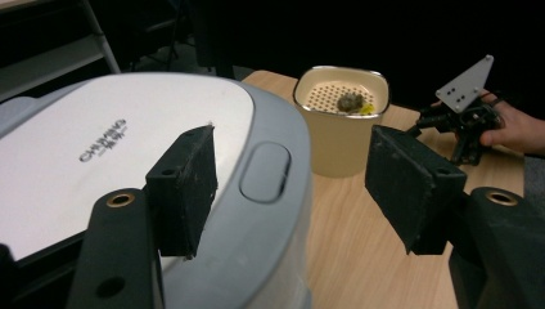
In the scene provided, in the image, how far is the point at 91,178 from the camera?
0.15 m

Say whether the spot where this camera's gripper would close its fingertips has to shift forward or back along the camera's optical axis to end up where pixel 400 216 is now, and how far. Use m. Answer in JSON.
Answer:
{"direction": "back", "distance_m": 0.028}

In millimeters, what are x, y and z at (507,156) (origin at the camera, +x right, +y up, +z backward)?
(415, -4, -486)

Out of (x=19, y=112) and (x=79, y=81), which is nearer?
(x=19, y=112)

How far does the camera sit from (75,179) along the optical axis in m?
0.15

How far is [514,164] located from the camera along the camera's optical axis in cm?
47.2

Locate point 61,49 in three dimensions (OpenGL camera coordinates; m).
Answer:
(-1.236, 0.613, -1.622)

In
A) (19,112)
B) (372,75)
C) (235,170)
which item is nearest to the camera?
(235,170)

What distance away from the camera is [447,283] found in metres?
0.34

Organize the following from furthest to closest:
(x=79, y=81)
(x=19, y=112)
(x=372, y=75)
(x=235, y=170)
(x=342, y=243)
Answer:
(x=79, y=81), (x=372, y=75), (x=342, y=243), (x=19, y=112), (x=235, y=170)

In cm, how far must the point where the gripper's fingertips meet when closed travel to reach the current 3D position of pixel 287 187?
2.8

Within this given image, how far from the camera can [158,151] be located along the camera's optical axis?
0.16 metres

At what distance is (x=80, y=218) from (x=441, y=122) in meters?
0.51

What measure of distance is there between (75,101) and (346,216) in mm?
355

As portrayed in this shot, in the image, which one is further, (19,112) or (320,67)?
(320,67)

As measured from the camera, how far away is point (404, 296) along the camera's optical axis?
0.33 metres

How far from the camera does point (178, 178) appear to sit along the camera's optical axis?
76 millimetres

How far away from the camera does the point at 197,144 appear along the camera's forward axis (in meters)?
0.09

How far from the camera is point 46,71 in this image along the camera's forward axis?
1.59 m

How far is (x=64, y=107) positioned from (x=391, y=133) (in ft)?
0.68

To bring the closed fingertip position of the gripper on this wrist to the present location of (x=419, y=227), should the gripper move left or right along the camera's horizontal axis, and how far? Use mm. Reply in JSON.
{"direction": "right", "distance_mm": 30}

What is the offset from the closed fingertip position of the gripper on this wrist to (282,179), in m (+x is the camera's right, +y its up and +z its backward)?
(-0.005, -0.006, -0.028)

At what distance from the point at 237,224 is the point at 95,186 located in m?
0.08

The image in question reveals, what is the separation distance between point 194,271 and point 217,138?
77mm

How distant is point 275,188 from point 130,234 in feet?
0.27

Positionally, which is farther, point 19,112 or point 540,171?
point 540,171

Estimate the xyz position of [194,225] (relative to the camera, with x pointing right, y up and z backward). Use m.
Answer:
(-0.024, -0.022, -0.086)
